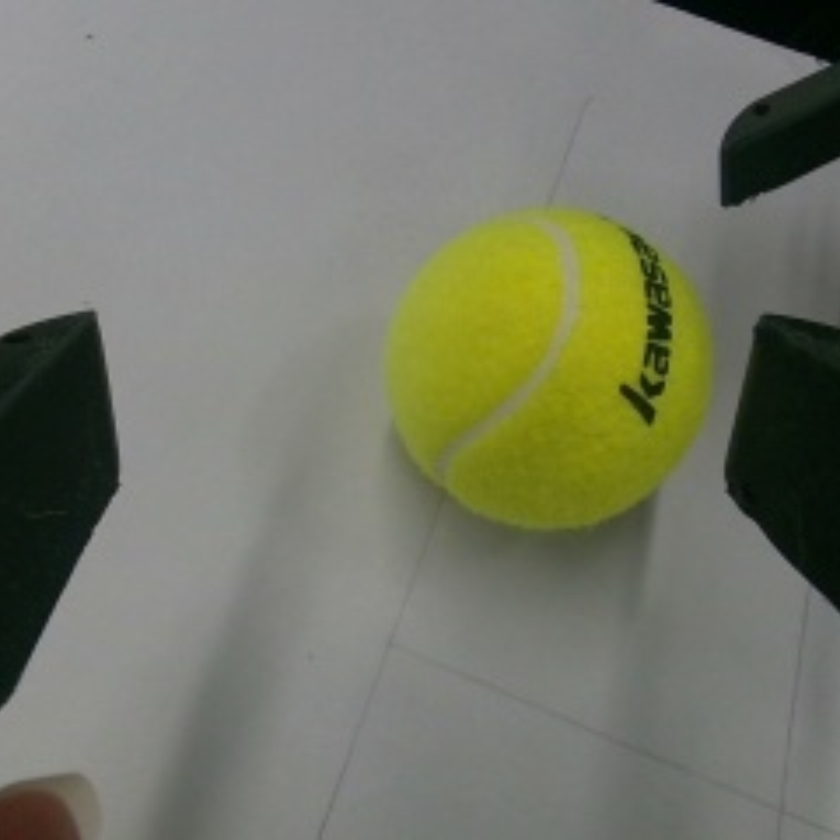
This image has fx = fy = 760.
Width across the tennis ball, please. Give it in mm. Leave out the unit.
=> 61
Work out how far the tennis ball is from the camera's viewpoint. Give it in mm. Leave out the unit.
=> 133
